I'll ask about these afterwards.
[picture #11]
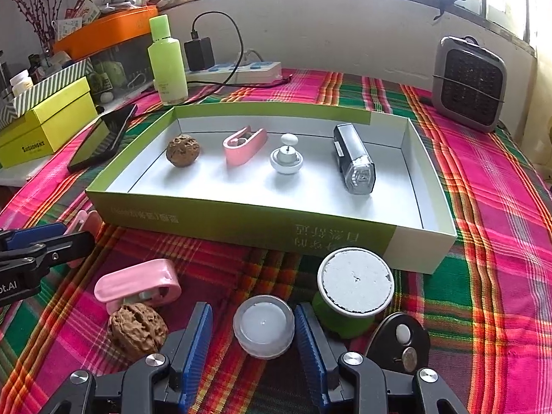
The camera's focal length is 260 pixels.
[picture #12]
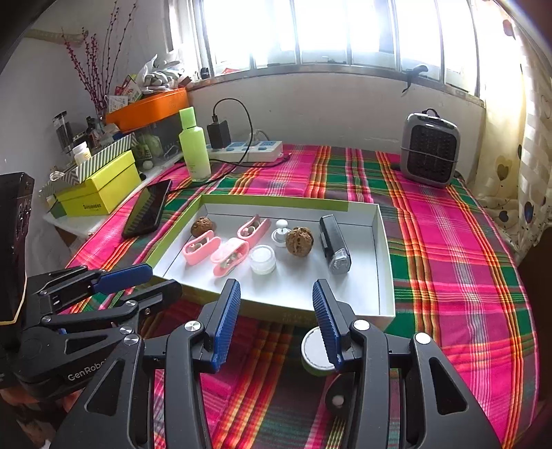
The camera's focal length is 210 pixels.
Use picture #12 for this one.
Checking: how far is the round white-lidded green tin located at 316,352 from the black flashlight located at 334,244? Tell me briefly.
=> Somewhere around 11.0 cm.
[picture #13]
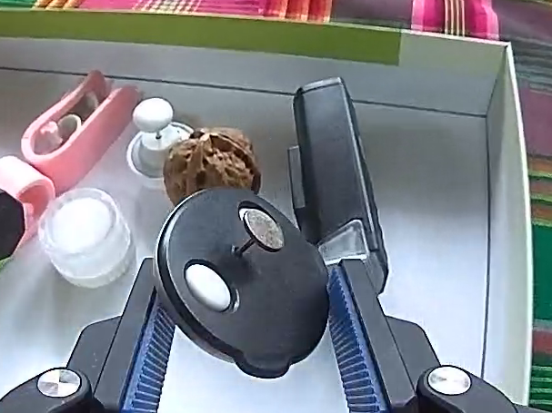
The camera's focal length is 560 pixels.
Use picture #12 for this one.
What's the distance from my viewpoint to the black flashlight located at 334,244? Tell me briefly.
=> Approximately 20.4 cm.
